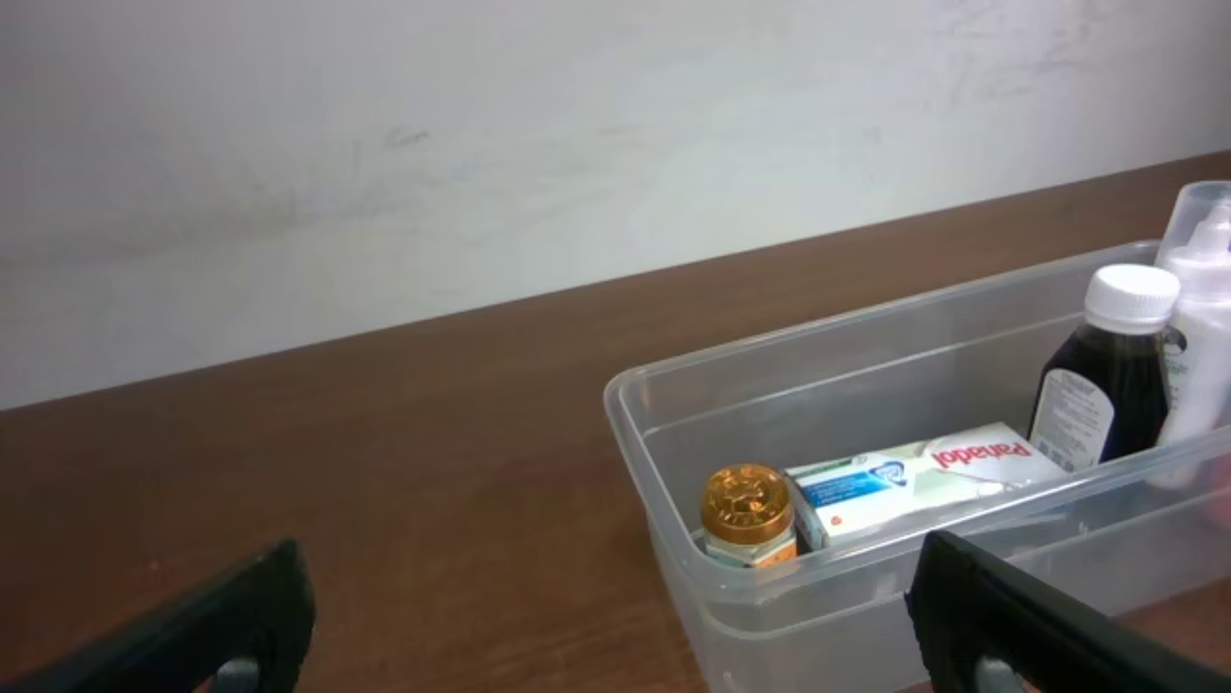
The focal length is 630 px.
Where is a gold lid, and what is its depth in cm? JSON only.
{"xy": [745, 501], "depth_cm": 27.4}
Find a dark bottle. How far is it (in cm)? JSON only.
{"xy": [1101, 401], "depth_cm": 28.0}
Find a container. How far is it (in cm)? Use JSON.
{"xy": [912, 368], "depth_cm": 32.6}
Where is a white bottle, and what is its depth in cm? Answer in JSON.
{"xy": [1199, 260], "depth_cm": 26.9}
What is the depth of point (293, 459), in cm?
44.2
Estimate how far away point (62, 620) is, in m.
0.34
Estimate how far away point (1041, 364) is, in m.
0.35
